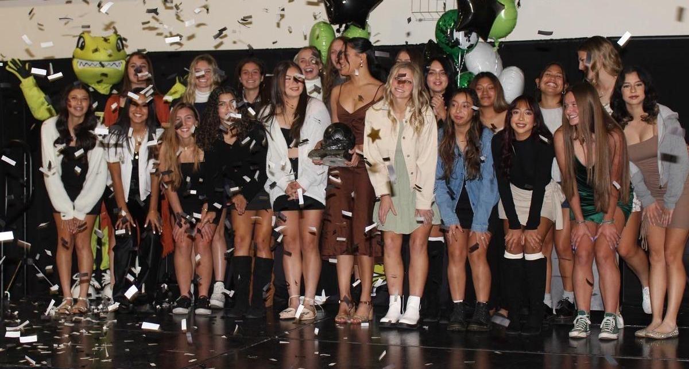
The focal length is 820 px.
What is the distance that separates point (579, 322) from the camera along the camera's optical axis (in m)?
4.37

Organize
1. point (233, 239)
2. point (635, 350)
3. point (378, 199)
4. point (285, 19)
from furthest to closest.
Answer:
point (285, 19)
point (233, 239)
point (378, 199)
point (635, 350)

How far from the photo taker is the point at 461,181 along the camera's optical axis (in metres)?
4.77

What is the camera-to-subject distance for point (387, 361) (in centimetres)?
367

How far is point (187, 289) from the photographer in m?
5.38

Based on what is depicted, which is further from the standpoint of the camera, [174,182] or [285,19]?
[285,19]

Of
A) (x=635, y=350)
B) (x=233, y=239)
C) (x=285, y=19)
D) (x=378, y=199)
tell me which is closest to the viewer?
(x=635, y=350)

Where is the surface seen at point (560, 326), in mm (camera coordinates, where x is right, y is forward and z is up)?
(1263, 4781, -831)

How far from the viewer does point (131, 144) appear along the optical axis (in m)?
5.41

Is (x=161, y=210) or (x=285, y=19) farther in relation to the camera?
(x=285, y=19)

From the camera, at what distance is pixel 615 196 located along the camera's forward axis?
4.34 meters

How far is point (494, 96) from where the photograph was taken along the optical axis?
493 cm

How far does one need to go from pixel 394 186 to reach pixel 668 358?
1703mm

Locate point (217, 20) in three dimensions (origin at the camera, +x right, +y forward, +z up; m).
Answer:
(-1.13, 7.28, 1.46)

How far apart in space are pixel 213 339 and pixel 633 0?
421 centimetres

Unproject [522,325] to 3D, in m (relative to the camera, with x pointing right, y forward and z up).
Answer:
(1.02, 4.66, -0.80)

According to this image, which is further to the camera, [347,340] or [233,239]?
[233,239]

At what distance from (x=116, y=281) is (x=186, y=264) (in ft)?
1.59

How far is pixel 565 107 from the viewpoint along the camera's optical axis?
4441 mm

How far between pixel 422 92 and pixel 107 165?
7.28 ft

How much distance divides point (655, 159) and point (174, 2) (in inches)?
180

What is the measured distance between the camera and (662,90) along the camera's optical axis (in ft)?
19.9

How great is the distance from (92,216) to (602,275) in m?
3.24
